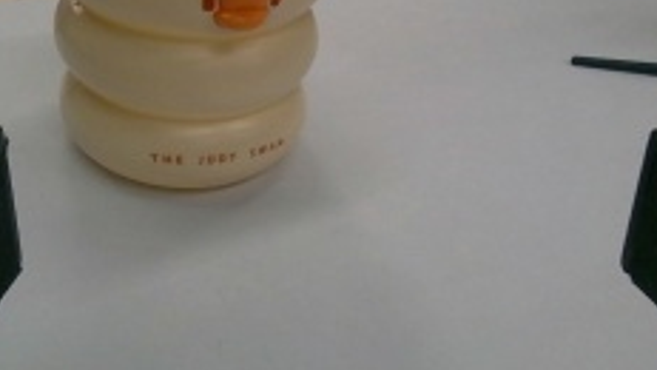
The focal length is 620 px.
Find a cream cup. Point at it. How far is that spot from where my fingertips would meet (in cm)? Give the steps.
Where the fingertips would meet: at (310, 153), depth ≈ 11.2 cm
Cream cup: at (186, 27), depth ≈ 19.8 cm
Ahead = object depth − fingertip depth = 19.8 − 11.2 = 8.6 cm
Right of the fingertips ≈ -3.2 cm
Down from the fingertips ≈ -3.9 cm
Distance = √(ahead² + right² + down²) = √(8.6² + (-3.2)² + (-3.9)²) = 10.0 cm
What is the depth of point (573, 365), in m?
0.195
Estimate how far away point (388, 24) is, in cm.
40.1
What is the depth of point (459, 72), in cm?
35.5
